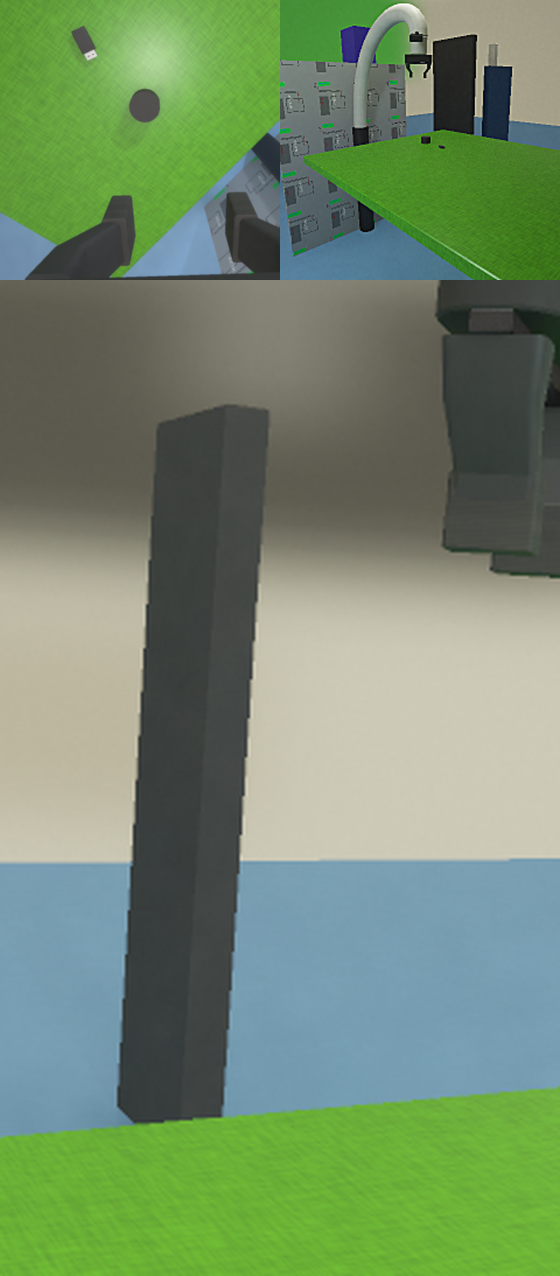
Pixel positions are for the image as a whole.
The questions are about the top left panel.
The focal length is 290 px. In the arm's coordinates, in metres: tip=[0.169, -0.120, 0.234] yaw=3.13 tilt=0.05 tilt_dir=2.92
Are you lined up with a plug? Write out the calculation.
Plug: pixel (84, 42)
Spot straight below the gripper: (166, 104)
Offset right in the picture ~ -0.099 m
Offset up in the picture ~ 0.083 m
Picture right, in the arm's axes = (cos(yaw), sin(yaw)) = (cos(3.13), sin(3.13)) = (-1.000, 0.012)
Picture up, in the arm's axes = (-sin(yaw), cos(yaw)) = (-0.012, -1.000)
Move = offset right * picture right + offset up * picture up = -0.099 * (-1.000, 0.012) + 0.083 * (-0.012, -1.000) = (0.098, -0.084) m
Goal = tip + move = (0.169, -0.120) + (0.098, -0.084) = (0.267, -0.204) m
Distance to move = sqrt(0.098**2 + (-0.084)**2) = 0.129 m
Lined up (within 0.02 m)? 0.129 >= 0.02, so no
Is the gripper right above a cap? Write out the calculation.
Cap: pixel (144, 105)
Spot straight below the gripper: (166, 104)
Offset right in the picture ~ -0.029 m
Offset up in the picture ~ 0.005 m
Picture right, in the arm's axes = (cos(yaw), sin(yaw)) = (cos(3.13), sin(3.13)) = (-1.000, 0.012)
Picture up, in the arm's axes = (-sin(yaw), cos(yaw)) = (-0.012, -1.000)
Move = offset right * picture right + offset up * picture up = -0.029 * (-1.000, 0.012) + 0.005 * (-0.012, -1.000) = (0.029, -0.005) m
Goal = tip + move = (0.169, -0.120) + (0.029, -0.005) = (0.198, -0.125) m
Distance to move = sqrt(0.029**2 + (-0.005)**2) = 0.029 m
Lined up (within 0.02 m)? 0.029 >= 0.02, so no
